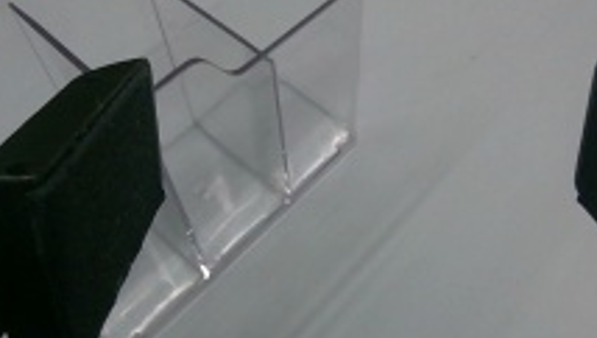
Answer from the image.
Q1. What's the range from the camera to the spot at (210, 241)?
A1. Its depth is about 21.4 cm.

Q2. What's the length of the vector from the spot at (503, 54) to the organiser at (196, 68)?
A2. Approximately 17.6 cm.

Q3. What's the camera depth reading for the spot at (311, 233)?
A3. About 23.0 cm from the camera.

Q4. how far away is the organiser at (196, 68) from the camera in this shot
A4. 14.5 cm.

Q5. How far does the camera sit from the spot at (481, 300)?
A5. Roughly 21.2 cm from the viewpoint.

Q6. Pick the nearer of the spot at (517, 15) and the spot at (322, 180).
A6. That's the spot at (322, 180).

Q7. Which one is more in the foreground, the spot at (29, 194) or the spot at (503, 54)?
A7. The spot at (29, 194) is closer.

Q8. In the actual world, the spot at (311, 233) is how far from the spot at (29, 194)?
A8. I get 16.5 cm.

